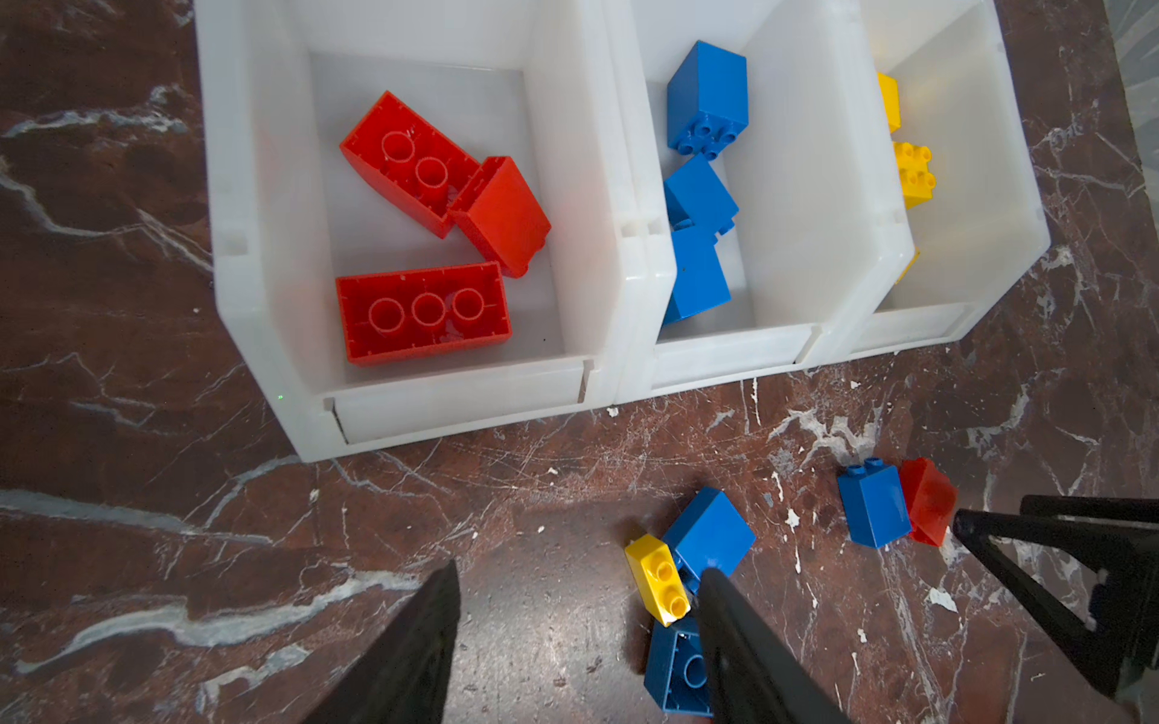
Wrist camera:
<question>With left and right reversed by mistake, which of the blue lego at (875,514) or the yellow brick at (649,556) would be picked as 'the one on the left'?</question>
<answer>the blue lego</answer>
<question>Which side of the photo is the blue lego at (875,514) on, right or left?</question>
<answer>right</answer>
